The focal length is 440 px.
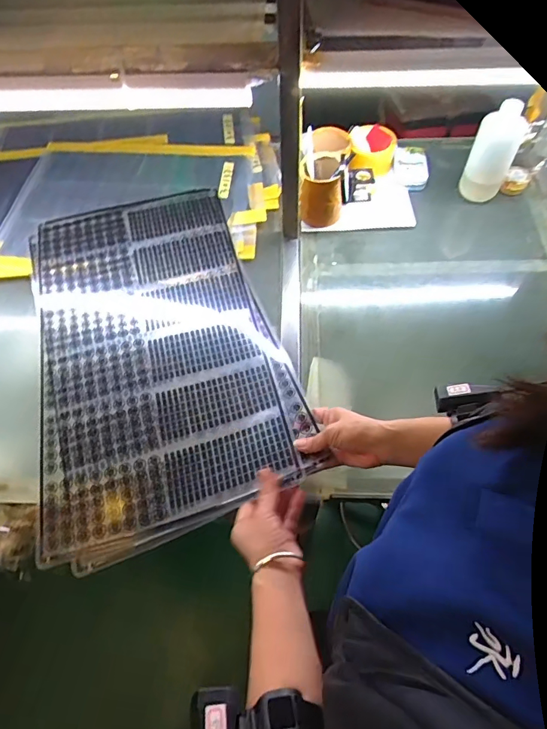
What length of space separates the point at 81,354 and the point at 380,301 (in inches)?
27.71

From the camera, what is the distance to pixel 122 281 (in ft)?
2.627

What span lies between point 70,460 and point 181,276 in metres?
0.363

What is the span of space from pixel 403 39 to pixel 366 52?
53 mm

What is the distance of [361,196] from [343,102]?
20.9 cm

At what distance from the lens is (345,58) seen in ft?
2.070

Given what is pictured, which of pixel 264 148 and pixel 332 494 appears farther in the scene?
pixel 264 148

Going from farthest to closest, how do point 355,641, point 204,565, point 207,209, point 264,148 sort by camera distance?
point 204,565 → point 264,148 → point 207,209 → point 355,641

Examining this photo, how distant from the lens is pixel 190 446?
2.055 feet

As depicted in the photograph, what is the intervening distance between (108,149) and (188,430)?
73.9 centimetres

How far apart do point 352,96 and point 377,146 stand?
0.261m

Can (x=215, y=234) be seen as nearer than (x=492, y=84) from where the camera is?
No

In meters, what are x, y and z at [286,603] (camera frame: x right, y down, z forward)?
(0.013, 0.234, 0.431)

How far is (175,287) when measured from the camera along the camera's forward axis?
0.794m

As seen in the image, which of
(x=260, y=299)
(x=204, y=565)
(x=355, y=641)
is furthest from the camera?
(x=204, y=565)

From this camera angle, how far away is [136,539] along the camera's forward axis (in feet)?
1.847

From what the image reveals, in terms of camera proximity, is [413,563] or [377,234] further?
[377,234]

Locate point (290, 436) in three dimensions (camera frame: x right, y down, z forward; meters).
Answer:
(0.023, 0.098, 0.605)

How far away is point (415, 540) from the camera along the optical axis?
27.1 cm

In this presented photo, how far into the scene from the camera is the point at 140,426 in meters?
0.650

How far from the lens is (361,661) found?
0.781 feet

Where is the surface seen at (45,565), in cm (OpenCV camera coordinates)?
(-29.1, 25.7, 56.2)

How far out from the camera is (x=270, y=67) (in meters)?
0.586
